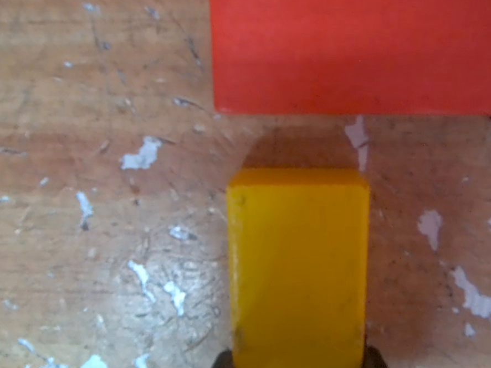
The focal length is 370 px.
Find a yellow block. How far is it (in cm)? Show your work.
Pixel: (296, 213)
Edge pixels: (233, 333), (363, 333)
Span in pixels = 363 − 233 = 130 px
Physical span ≈ 2.8 cm
Depth = focal length × physical span / span in pixels = 370 × 2.8 / 130 = 8.0 cm
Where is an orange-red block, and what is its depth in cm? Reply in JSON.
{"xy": [389, 31], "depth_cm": 7.0}
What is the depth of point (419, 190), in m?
0.09
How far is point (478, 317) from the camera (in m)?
0.10
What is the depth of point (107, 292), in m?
0.10
